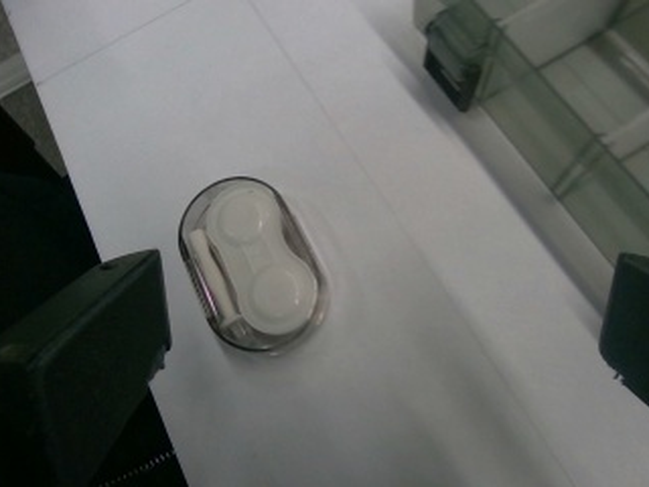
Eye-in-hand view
Prompt: From this vantage point, how far off is the point at (x=639, y=309)?
Response: Around 73 millimeters.

Prompt: Guess how far the point at (x=445, y=323) is from the lens.
Response: Estimated at 151 millimeters.

Prompt: Camera distance of the point at (x=92, y=398)?
Response: 66 millimeters or so.

Prompt: The point at (x=512, y=459) is how far from the camera?
Response: Approximately 136 millimeters.

